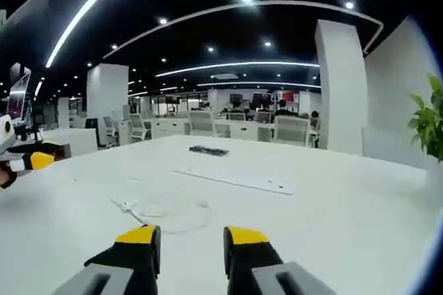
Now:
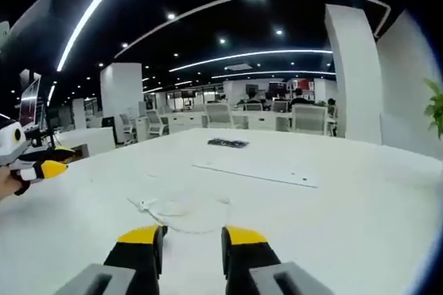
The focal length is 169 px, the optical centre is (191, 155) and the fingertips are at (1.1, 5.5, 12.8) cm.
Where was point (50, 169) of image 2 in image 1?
[39, 161]
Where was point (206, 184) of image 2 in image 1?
[186, 188]
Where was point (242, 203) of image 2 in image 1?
[220, 208]
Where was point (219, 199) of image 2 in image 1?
[198, 203]
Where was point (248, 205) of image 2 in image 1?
[226, 209]
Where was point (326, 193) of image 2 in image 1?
[304, 201]
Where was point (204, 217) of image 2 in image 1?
[184, 219]
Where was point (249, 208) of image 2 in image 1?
[227, 212]
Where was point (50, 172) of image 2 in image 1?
[38, 163]
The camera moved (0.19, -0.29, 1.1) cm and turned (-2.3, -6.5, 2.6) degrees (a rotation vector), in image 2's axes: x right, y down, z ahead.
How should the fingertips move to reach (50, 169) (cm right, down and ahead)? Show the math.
In image 1: (39, 161)
Lens distortion: too large to triangulate
Depth by eye ≈ 20.7 cm
Right of the camera ≈ -23.6 cm
Down from the camera ≈ 2.4 cm
From the fingertips = (right, down, depth) - fingertips = (-23.6, 2.4, 20.7) - (1.1, 5.5, 12.8) = (-24.7, -3.1, 7.9) cm
Between the fingers? no
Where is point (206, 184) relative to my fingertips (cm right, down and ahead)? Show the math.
In image 1: (186, 188)
Lens distortion: small
Corrected for the turn = (186, 188) rotated by (2.3, 6.5, -2.6) degrees = (207, 181)
Disparity in y = 181 - 184 = -3 px, too small to triangulate
Depth by eye ≈ 31.5 cm
Right of the camera = (x - centre x) × depth / focal length = (206 - 191) × 31.5 / 169 = 2.8 cm
Down from the camera = (y - centre y) × depth / focal length = (184 - 155) × 31.5 / 169 = 5.4 cm
From the fingertips = (right, down, depth) - fingertips = (2.8, 5.4, 31.5) - (1.1, 5.5, 12.8) = (1.7, -0.1, 18.7) cm
Between the fingers? no
